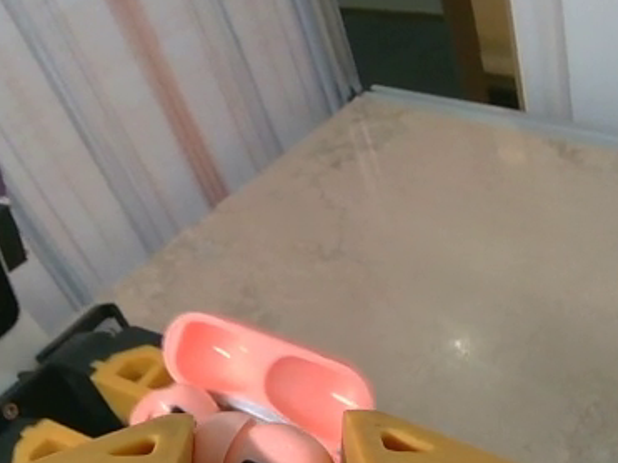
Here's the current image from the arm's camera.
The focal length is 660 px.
Question: What distance separates point (572,14) from the camera in inches? Answer in JSON.
Answer: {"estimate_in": 28.7}

Question: how far away is point (162,29) from the camera in this shot
(in inches) Answer in JSON.
Answer: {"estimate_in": 30.2}

Question: What's the depth to point (428,287) in inches? Answer in JSON.
Answer: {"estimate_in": 23.6}

